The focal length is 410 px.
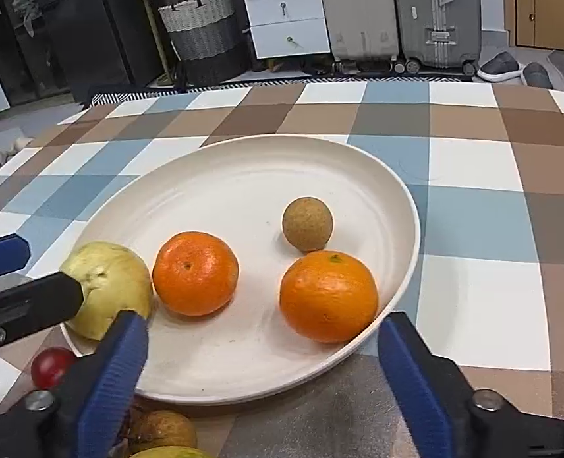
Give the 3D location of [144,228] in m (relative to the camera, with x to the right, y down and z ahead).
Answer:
(-0.092, 0.000, 0.262)

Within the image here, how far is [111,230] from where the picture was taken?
24.9 centimetres

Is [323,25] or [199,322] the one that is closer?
[199,322]

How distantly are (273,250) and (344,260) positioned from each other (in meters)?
0.067

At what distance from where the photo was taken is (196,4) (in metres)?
1.564

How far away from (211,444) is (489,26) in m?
2.230

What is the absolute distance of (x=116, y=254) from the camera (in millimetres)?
174

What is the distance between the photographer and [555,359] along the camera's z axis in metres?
0.143

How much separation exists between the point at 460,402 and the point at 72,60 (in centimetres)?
249.5

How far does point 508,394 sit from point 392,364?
3.09 inches

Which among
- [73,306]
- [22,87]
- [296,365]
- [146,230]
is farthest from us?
[22,87]

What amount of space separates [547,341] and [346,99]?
0.290 metres

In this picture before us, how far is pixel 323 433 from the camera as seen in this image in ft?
0.476

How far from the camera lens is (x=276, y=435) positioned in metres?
0.147

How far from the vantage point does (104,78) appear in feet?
6.604

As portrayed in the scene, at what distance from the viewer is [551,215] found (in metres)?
0.208

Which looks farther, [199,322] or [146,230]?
[146,230]

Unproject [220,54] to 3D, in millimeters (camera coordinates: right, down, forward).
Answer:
(-285, -823, 1768)

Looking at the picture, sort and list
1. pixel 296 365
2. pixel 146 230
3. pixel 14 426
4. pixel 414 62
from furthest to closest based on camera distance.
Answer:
pixel 414 62 → pixel 146 230 → pixel 296 365 → pixel 14 426

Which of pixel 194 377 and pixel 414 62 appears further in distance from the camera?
pixel 414 62

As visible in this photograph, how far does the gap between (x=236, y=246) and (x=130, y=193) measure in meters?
0.089

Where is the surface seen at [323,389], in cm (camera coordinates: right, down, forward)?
(1.8, 6.8, 16.0)

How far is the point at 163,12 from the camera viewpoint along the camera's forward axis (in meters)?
1.667
